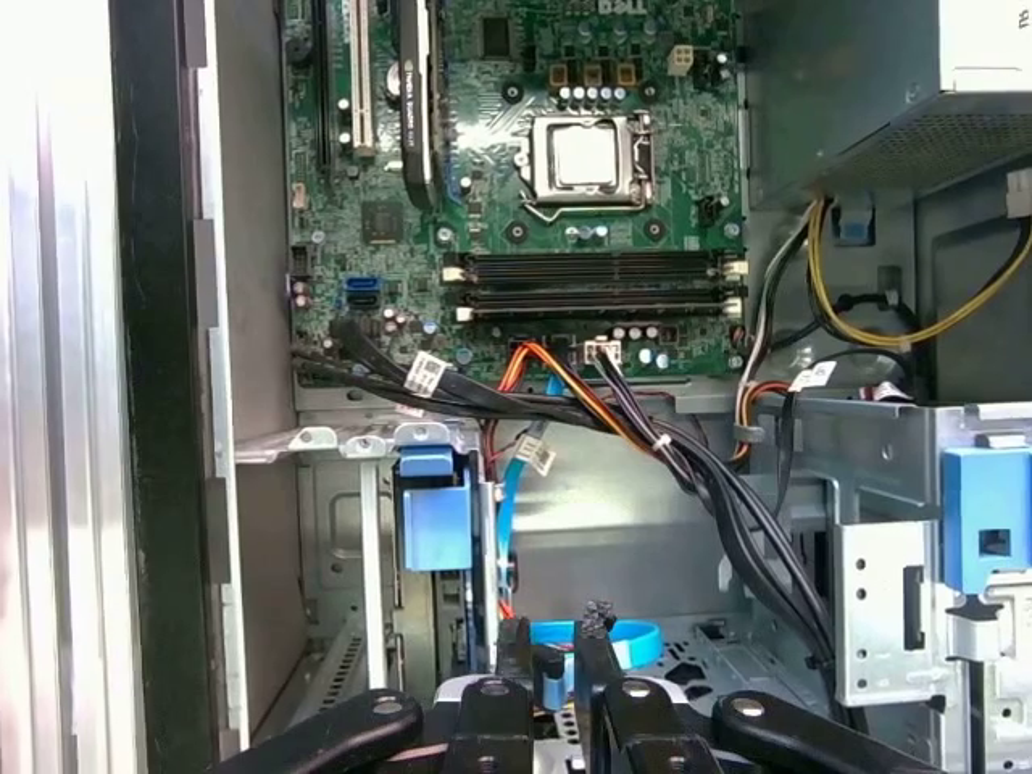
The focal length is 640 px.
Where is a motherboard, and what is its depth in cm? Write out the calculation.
Pixel: (513, 170)
Edge pixels: (291, 190), (739, 190)
Apparent size = 739 - 291 = 448 px
Real size ≈ 24.2 cm
Distance = focal length * real size / apparent size = 640 * 24.2 / 448 = 34.6 cm
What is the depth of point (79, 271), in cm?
34.7
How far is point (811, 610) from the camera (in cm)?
24.8
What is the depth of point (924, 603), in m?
0.211
